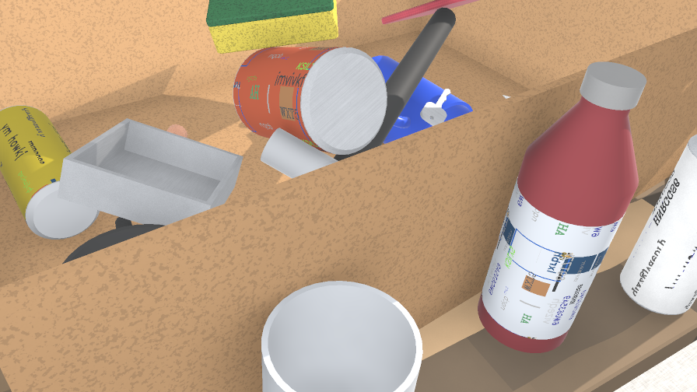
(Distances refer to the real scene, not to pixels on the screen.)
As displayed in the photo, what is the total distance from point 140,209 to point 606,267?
36.1cm

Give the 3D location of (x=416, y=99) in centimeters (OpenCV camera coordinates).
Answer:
(6.1, -8.6, 52.4)

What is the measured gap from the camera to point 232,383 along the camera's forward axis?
0.993 ft

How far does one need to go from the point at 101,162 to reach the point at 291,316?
21.3 cm

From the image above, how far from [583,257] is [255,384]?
0.203 m

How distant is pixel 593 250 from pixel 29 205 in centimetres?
38.0

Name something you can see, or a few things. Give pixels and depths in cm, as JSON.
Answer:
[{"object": "bottle", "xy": [563, 214], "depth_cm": 32.9}, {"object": "key", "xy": [435, 110], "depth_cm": 50.2}, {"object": "can", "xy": [313, 96], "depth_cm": 38.3}]

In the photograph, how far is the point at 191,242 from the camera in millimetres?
231

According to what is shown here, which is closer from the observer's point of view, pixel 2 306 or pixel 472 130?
pixel 2 306

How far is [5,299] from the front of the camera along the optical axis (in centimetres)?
19.3

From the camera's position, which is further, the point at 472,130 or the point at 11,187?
the point at 11,187

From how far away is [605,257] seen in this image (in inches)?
19.11

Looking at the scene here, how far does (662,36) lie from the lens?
1.858 ft

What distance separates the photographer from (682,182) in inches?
15.17

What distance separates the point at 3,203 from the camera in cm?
47.8

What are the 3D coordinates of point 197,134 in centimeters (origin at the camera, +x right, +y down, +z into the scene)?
(-14.9, -6.1, 58.0)

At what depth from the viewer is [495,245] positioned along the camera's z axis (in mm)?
414

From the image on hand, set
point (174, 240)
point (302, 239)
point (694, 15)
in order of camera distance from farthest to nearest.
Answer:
point (694, 15), point (302, 239), point (174, 240)
